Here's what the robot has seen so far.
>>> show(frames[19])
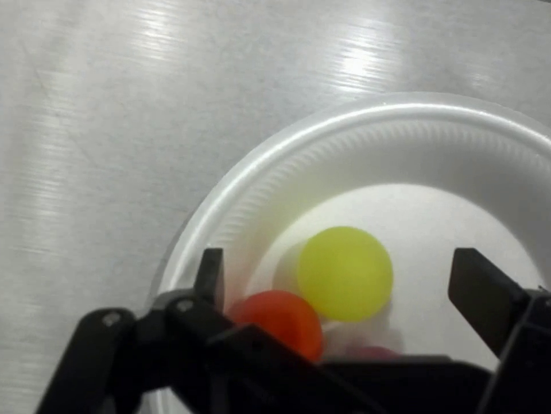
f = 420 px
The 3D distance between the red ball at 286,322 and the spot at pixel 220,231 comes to 45 millimetres.
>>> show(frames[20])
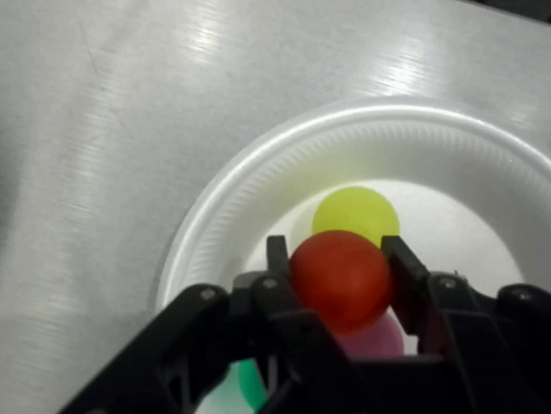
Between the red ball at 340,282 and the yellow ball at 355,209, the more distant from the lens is the yellow ball.
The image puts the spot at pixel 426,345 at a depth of 121 millimetres.
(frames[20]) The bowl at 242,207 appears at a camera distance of 201 millimetres.
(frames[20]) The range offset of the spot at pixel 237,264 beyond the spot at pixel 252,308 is 90 millimetres.
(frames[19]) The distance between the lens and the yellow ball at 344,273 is 167 millimetres.
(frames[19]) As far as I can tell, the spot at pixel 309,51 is 199 millimetres from the camera.
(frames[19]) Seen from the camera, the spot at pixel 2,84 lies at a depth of 183 millimetres.
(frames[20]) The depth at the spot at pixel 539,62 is 227 millimetres.
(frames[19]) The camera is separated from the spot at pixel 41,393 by 187 millimetres.
